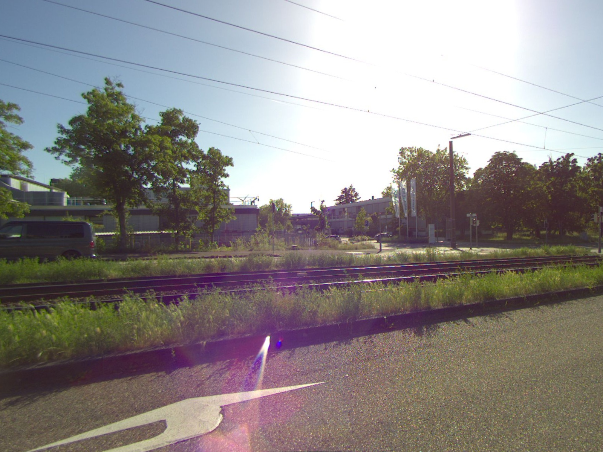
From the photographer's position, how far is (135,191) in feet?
77.3

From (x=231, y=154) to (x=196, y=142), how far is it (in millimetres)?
3166

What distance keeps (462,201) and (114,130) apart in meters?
48.1

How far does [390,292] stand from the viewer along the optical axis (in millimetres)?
6313

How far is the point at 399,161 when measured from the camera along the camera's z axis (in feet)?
240

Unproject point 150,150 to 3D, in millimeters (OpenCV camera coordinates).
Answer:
(-8657, -4211, 21856)

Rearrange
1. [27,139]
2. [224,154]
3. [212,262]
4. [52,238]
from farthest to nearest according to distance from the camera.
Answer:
[224,154] > [27,139] > [52,238] > [212,262]

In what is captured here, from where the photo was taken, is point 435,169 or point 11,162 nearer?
point 11,162

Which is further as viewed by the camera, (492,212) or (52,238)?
(492,212)

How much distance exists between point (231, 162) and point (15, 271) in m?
19.3

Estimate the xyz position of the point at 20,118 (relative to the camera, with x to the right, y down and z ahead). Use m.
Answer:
(-18.31, -6.77, 25.13)

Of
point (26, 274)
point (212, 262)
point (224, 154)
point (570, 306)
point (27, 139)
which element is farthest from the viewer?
point (224, 154)

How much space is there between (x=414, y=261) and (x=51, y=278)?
491 inches

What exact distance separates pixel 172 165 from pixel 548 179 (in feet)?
156

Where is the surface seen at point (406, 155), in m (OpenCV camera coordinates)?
(20.26, -13.06, 70.80)

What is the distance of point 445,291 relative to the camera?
6.64 m

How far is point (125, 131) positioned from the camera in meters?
23.6

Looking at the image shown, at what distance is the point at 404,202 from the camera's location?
6155cm

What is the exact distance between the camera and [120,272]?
36.8 ft

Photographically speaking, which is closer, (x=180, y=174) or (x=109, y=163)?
(x=109, y=163)

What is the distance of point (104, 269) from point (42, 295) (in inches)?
142

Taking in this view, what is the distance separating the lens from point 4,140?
2472 cm

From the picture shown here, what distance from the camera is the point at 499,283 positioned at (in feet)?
24.5
